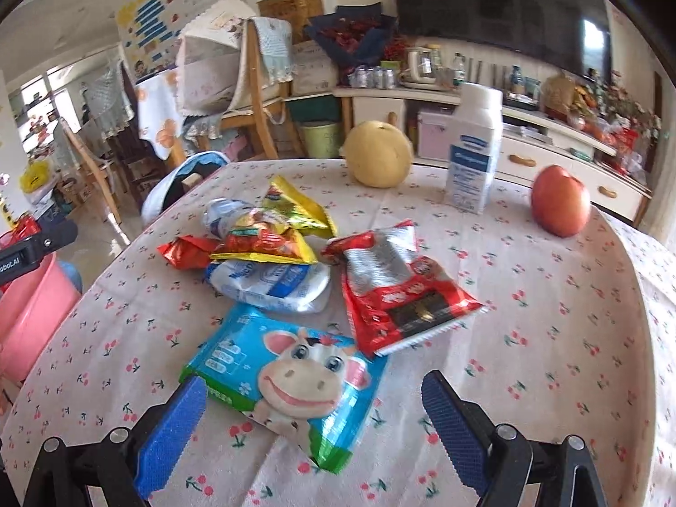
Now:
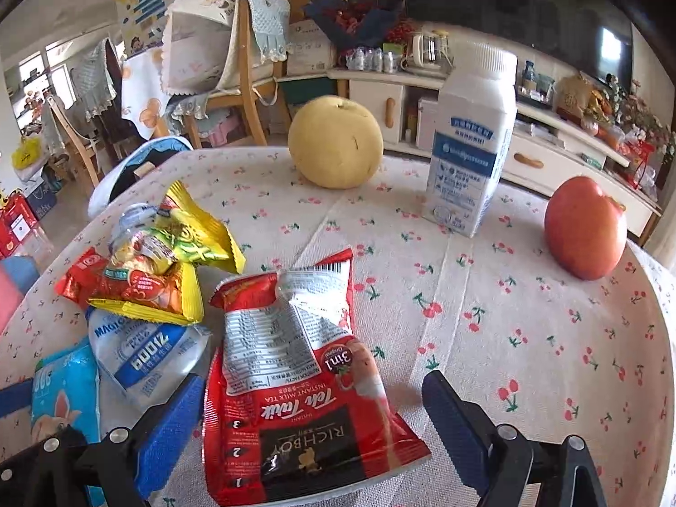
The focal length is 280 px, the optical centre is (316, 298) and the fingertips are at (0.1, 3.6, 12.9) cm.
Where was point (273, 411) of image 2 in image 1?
[390, 297]
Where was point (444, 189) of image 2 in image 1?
[458, 182]
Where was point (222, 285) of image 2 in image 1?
[332, 241]
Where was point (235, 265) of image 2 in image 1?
[331, 232]
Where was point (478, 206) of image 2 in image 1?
[481, 192]
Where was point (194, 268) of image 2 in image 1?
[301, 234]
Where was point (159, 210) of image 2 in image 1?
[268, 195]
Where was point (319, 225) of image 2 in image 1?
[377, 211]
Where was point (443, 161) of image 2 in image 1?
[456, 164]
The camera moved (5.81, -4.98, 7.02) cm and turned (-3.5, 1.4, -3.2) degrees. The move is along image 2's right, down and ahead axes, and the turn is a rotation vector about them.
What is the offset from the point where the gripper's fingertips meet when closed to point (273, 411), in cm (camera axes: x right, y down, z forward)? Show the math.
Same point in image 1: (390, 297)
Lens distortion: small
With the camera's turn undone = (390, 297) rotated by (3.5, -1.4, 3.2) degrees = (383, 284)
Shift in y = 284 - 411 = -127 px
Pixels from centre = 284 - 298 = -14 px
Depth = (focal length · move down - pixels from centre · move ahead) / shift = (280 · (-4.98) - (-14) · 7.02) / (-127) = (-1394.4 - (-98.28)) / (-127) = -1296.12 / (-127) = 10.2 cm
Right of the camera ≈ -1.7 cm
Down from the camera ≈ 4.4 cm
From the fingertips = (right, down, depth) - fingertips = (-1.7, 4.4, 10.2) - (0.1, 3.6, 12.9) = (-1.8, 0.8, -2.7) cm
Would closing now pinch that exact spot? maybe
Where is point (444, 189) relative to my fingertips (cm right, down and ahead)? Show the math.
Same point in image 1: (458, 182)
Lens distortion: too large to triangulate
Depth ≈ 16.6 cm
Right of the camera ≈ 8.7 cm
Down from the camera ≈ -7.5 cm
From the fingertips = (right, down, depth) - fingertips = (8.7, -7.5, 16.6) - (0.1, 3.6, 12.9) = (8.6, -11.1, 3.7) cm
Would closing now pinch that exact spot? no
